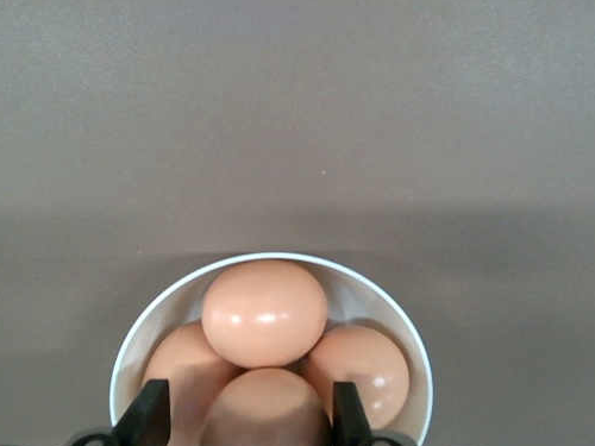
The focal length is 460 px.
Taking depth into account, the spot at 214,325 and the bowl at 406,325 are 2.6 in apart.
The spot at 107,272 sits 7.8 in from the camera.
Measured from the camera, the bowl at 406,325 is 6.3 in away.
The z-distance from the camera to the spot at 357,133 is 7.7 in.
